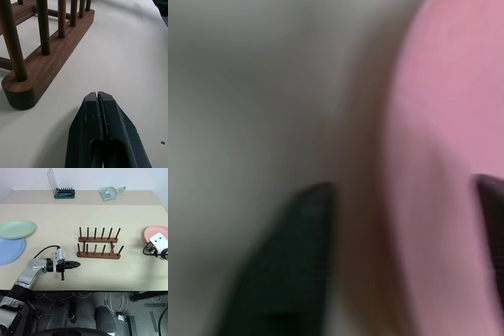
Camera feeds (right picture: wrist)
Give me the range from the camera to point (196, 115).
Answer: Approx. 9.9 cm.
Which one is closer up, point (481, 124) or point (190, 56)?
Answer: Point (190, 56).
Please determine how far apart point (228, 316) and point (190, 56) are.
Answer: Approx. 6.8 cm.
Measure point (277, 39) to point (180, 178), straight line.
Answer: Approx. 4.8 cm.
